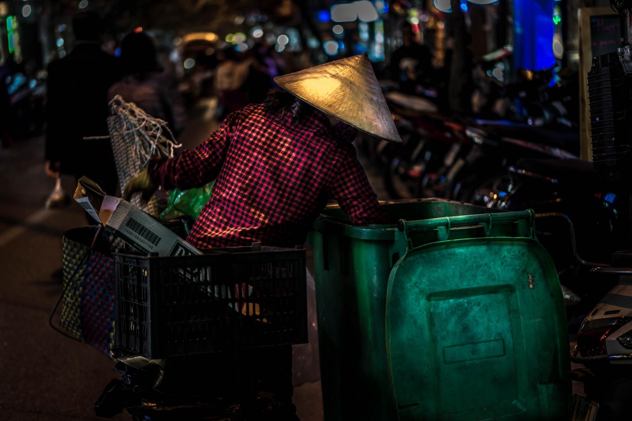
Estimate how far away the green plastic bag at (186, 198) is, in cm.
318.4
